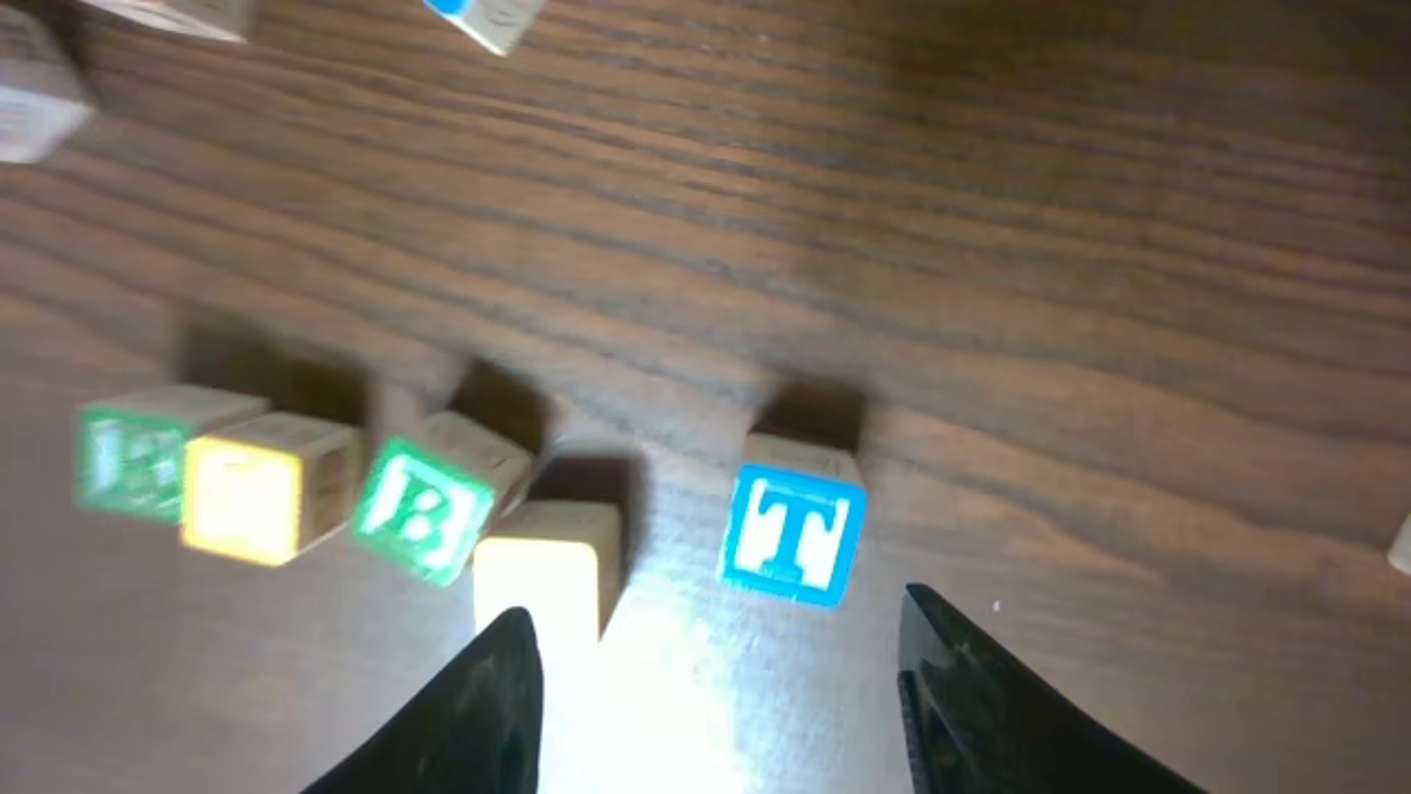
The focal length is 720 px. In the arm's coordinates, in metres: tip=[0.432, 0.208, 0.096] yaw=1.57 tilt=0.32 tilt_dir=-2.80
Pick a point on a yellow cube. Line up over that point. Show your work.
Yellow cube: pixel (276, 464)
Spot straight below the gripper: (734, 504)
Gap right in the picture ≈ -0.115 m
Gap up in the picture ≈ 0.006 m
Picture right, in the arm's axes = (cos(yaw), sin(yaw)) = (cos(1.57), sin(1.57)) = (0.001, 1.000)
Picture up, in the arm's axes = (-sin(yaw), cos(yaw)) = (-1.000, 0.001)
Move = gap right · picture right + gap up · picture up = -0.115 · (0.001, 1.000) + 0.006 · (-1.000, 0.001) = (-0.006, -0.115) m
New position = tip + move = (0.432, 0.208) + (-0.006, -0.115) = (0.426, 0.093) m
Distance to move = √((-0.006)² + (-0.115)²) = 0.115 m
Lined up already (within 0.02 m)? 0.115 ≥ 0.02, so no
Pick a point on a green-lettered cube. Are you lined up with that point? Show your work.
Green-lettered cube: pixel (139, 426)
Spot straight below the gripper: (734, 504)
Gap right in the picture ≈ -0.153 m
Gap up in the picture ≈ 0.015 m
Picture right, in the arm's axes = (cos(yaw), sin(yaw)) = (cos(1.57), sin(1.57)) = (0.001, 1.000)
Picture up, in the arm's axes = (-sin(yaw), cos(yaw)) = (-1.000, 0.001)
Move = gap right · picture right + gap up · picture up = -0.153 · (0.001, 1.000) + 0.015 · (-1.000, 0.001) = (-0.015, -0.153) m
New position = tip + move = (0.432, 0.208) + (-0.015, -0.153) = (0.417, 0.055) m
Distance to move = √((-0.015)² + (-0.153)²) = 0.154 m
Lined up (within 0.02 m)? 0.154 ≥ 0.02, so no
